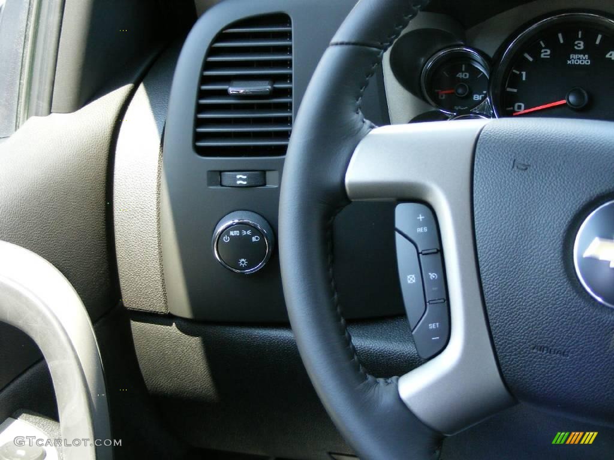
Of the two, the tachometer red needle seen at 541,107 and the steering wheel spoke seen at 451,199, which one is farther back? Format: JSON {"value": "tachometer red needle"}
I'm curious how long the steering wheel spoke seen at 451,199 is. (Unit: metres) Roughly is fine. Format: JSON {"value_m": 0.13}
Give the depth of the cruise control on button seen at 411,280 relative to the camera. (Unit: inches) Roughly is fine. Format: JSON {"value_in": 19}
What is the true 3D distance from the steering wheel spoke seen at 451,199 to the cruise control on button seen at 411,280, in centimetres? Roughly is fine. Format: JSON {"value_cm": 5}
